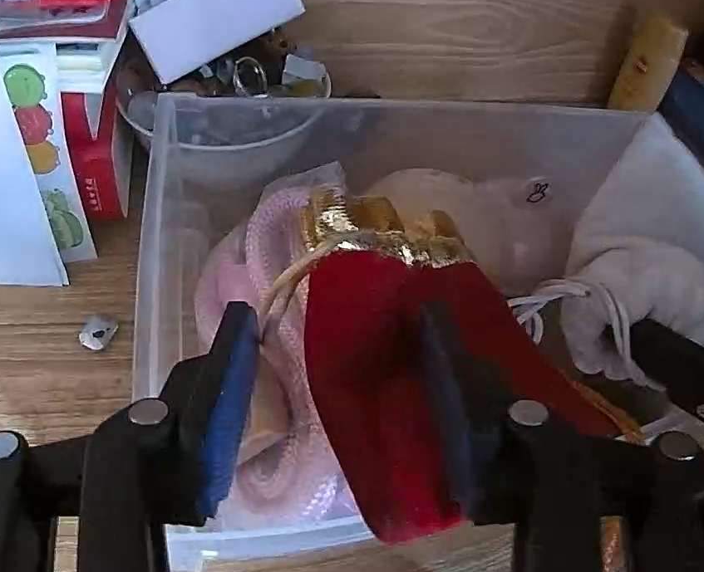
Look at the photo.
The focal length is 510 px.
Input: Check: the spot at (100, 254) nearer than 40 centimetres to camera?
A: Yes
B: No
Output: A
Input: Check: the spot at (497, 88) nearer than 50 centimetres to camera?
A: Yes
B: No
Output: A
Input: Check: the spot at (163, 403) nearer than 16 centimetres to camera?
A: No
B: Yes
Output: B
